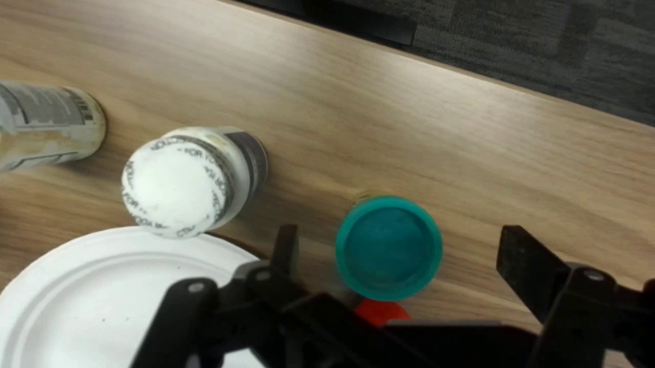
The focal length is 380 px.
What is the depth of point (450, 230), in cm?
23.2
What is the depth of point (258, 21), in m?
0.210
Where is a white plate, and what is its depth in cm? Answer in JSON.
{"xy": [80, 300], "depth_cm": 23.2}
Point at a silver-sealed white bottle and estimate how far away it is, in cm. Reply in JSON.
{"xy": [53, 125], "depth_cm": 17.6}
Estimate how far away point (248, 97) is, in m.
0.217
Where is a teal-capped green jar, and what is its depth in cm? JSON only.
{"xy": [390, 248], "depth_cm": 18.2}
